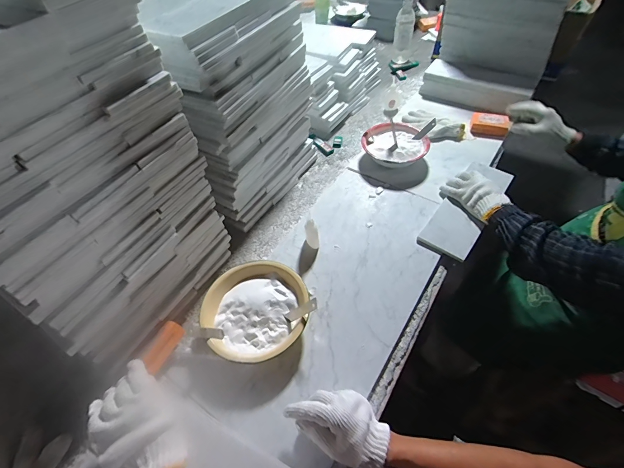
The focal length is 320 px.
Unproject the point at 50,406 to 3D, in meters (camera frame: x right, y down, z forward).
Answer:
(-0.444, 0.294, 0.554)

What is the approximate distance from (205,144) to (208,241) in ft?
0.60

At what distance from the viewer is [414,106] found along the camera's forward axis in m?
1.02

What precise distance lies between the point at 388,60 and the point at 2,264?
1417 mm

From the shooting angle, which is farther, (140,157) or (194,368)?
(194,368)

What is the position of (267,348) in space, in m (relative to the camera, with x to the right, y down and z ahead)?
(-0.074, 0.193, 0.549)

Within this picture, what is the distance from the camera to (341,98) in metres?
0.99

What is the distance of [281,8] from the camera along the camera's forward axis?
0.63 metres

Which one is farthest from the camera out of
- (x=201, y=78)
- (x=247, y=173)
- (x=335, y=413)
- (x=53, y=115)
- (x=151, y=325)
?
(x=247, y=173)

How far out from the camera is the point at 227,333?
0.57m

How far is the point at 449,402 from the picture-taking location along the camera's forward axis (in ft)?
3.63

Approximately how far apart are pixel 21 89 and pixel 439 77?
40.13 inches

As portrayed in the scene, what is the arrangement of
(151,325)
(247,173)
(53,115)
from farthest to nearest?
1. (247,173)
2. (151,325)
3. (53,115)

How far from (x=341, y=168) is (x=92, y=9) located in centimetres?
60.5

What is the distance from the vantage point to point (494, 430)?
1023mm

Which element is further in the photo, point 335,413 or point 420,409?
point 420,409

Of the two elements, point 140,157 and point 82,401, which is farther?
point 82,401

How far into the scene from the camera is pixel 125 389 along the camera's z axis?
43.3 cm

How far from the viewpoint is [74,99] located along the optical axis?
1.227 feet

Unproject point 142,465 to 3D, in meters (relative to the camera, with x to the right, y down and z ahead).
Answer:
(-0.205, 0.279, 0.392)

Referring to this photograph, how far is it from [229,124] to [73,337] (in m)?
0.40

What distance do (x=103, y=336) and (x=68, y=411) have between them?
188 mm

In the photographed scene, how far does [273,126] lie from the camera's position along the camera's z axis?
2.301ft
